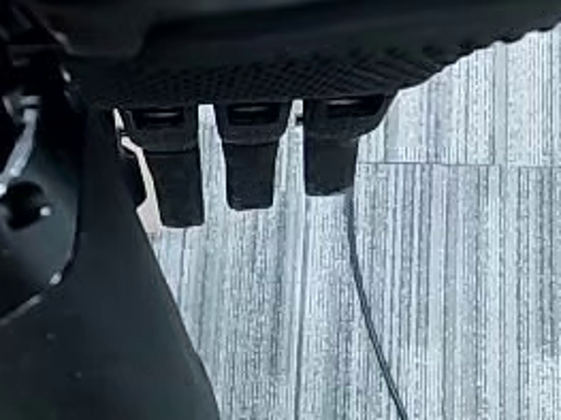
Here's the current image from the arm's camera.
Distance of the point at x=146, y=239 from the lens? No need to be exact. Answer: ~3in
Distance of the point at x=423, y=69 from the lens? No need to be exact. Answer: ~3in
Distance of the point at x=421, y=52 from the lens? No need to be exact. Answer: ~3in
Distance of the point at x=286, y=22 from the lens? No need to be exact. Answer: ~2in
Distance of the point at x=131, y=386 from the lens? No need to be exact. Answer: ~3in
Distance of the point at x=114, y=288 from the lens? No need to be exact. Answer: ~3in
